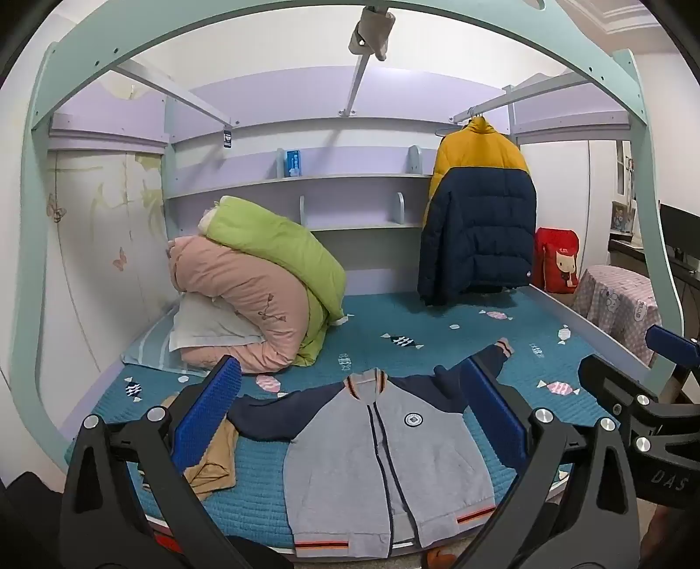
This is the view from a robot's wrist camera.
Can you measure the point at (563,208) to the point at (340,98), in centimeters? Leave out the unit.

149.7

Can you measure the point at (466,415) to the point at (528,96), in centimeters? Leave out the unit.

99.7

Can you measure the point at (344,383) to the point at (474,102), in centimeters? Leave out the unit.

143.4

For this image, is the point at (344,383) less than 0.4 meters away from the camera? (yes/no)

no

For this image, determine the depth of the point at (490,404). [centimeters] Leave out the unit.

8.0

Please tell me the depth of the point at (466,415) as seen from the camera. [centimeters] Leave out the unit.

61.0

